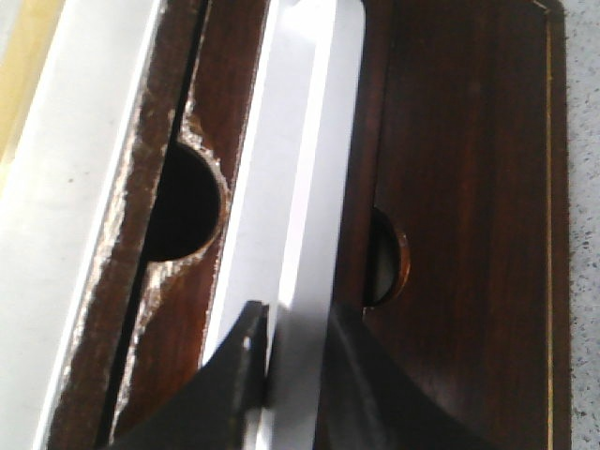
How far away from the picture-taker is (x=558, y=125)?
0.240 metres

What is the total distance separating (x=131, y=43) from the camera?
16.0 centimetres

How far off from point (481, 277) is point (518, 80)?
105mm

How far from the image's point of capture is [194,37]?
16.4 cm

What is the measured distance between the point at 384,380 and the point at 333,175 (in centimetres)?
4.9

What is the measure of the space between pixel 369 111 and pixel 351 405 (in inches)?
4.96

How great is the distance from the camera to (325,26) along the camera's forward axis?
120mm

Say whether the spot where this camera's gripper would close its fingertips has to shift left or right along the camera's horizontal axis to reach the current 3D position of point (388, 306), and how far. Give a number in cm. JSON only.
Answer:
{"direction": "right", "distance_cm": 3.4}

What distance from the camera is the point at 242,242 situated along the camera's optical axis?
14.6 centimetres

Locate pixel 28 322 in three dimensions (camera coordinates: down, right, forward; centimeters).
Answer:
(3.2, -7.6, 13.1)

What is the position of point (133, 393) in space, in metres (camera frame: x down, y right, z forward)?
(0.054, -0.048, 0.134)

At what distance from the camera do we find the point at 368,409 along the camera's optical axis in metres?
0.071

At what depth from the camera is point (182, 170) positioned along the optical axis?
0.513ft

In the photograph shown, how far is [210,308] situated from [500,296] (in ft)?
0.414

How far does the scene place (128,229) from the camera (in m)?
0.140

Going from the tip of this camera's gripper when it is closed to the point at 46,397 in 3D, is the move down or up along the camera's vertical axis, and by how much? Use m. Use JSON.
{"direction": "down", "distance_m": 0.020}

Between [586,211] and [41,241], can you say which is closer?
[41,241]

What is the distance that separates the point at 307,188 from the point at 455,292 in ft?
0.359

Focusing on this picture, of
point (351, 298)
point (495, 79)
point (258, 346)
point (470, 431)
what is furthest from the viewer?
point (495, 79)

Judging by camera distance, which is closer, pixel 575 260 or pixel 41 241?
pixel 41 241

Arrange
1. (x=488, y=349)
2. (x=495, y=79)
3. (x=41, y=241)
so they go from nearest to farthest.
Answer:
(x=41, y=241) → (x=488, y=349) → (x=495, y=79)

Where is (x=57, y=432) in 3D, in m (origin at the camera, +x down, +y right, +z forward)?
(0.060, -0.064, 0.124)

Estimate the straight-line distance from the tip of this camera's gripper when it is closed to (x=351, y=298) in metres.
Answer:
0.049

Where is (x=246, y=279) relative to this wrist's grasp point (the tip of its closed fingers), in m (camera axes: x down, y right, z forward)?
(-0.010, -0.017, 0.029)

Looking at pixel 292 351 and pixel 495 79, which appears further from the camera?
pixel 495 79

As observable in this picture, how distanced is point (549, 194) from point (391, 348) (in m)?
0.119

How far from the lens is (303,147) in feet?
0.371
